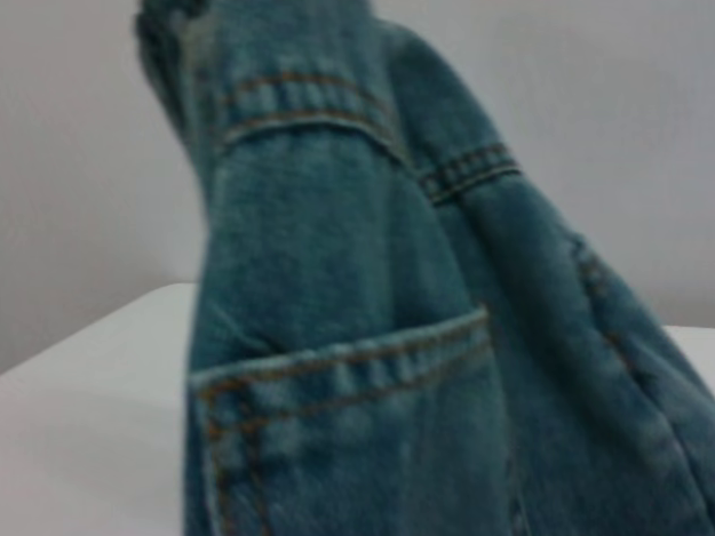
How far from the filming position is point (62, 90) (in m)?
0.552

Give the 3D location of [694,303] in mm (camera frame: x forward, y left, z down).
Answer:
(382, -185, 19)

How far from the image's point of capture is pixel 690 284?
37.8cm

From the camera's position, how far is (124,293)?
0.651 m

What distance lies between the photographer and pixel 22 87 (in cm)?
56.2

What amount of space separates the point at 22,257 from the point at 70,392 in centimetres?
20.8

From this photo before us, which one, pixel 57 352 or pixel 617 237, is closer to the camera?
pixel 617 237

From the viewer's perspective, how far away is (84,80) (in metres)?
0.541

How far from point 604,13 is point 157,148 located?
1.167ft

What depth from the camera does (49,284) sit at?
2.206 feet

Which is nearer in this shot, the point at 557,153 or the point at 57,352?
the point at 557,153

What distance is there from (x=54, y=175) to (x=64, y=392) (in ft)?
0.635

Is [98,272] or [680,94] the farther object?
[98,272]

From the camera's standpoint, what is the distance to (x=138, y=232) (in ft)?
1.994

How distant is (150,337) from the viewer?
1.906 feet

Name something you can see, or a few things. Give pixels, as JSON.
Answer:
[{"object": "shorts", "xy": [367, 336]}]

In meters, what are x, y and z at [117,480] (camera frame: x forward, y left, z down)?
(0.383, 0.131, 0.116)

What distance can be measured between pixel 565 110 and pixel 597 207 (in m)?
0.056
